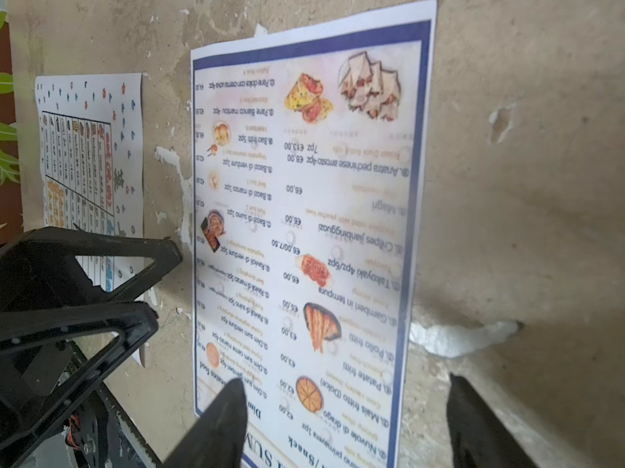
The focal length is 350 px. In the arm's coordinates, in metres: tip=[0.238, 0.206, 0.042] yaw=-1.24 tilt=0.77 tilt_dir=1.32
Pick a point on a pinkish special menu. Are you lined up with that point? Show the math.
Pinkish special menu: pixel (310, 102)
Going straight down, the gripper lands at: (407, 350)
Gap right in the image: about -0.044 m
Gap up in the image: about 0.085 m
Image right, in the arm's axes = (cos(yaw), sin(yaw)) = (cos(-1.24), sin(-1.24)) = (0.325, -0.946)
Image up, in the arm's axes = (-sin(yaw), cos(yaw)) = (0.946, 0.325)
Move = gap right * image right + gap up * image up = -0.044 * (0.325, -0.946) + 0.085 * (0.946, 0.325) = (0.066, 0.069) m
Goal = tip + move = (0.238, 0.206) + (0.066, 0.069) = (0.304, 0.275) m
Length of the move = sqrt(0.066^2 + 0.069^2) = 0.095 m
Lined up (within 0.02 m)? 0.095 >= 0.02, so no
